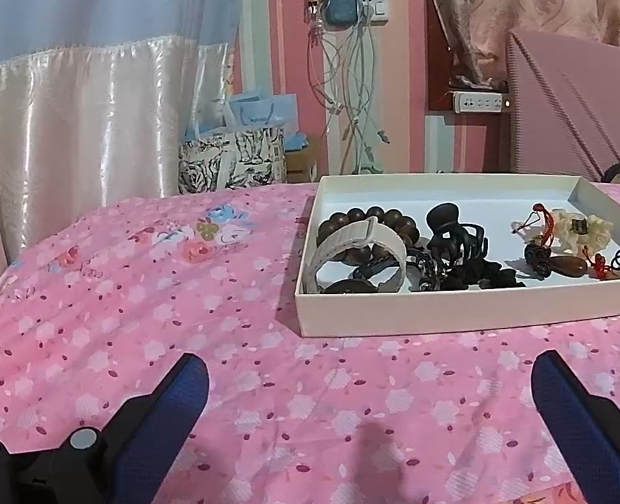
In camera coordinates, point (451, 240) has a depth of 0.30 metres.
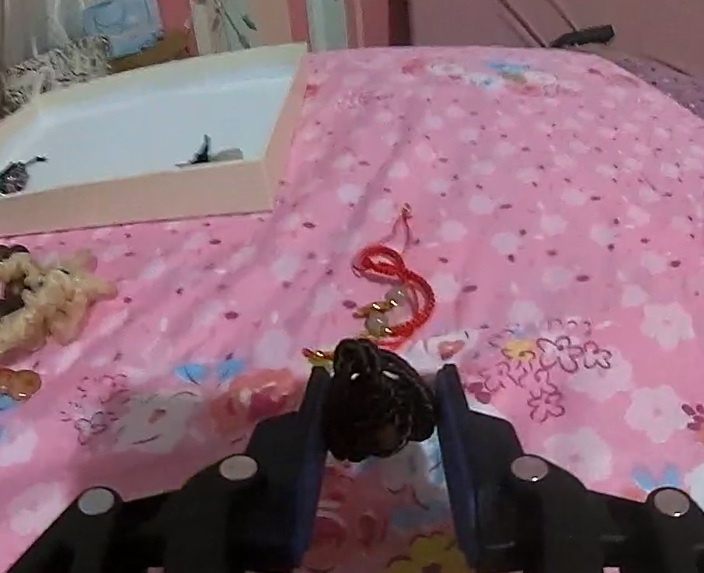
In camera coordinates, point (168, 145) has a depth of 0.35 metres.
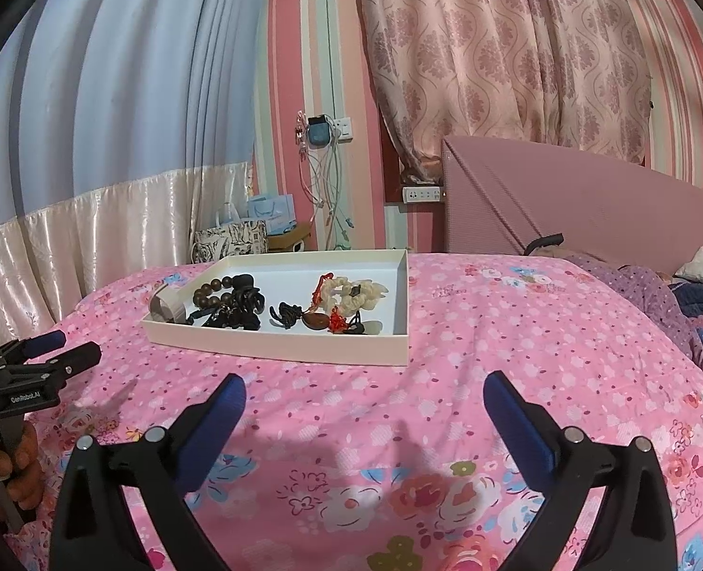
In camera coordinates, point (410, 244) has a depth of 1.17 metres.
